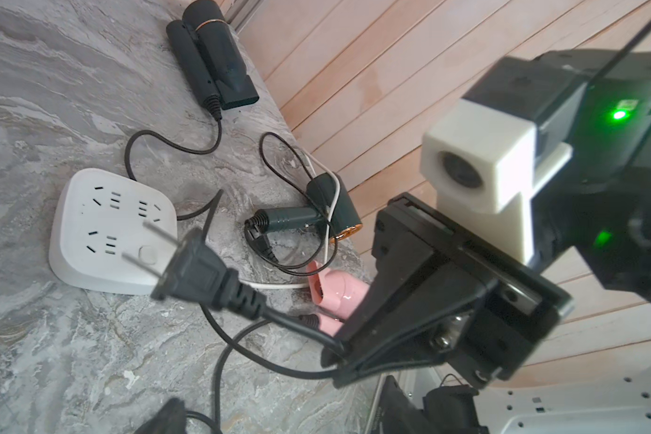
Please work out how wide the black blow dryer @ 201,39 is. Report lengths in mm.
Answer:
Looks like 93 mm.
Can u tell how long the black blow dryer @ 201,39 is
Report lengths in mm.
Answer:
Somewhere around 160 mm.
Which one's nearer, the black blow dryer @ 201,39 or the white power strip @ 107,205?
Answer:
The white power strip is closer to the camera.
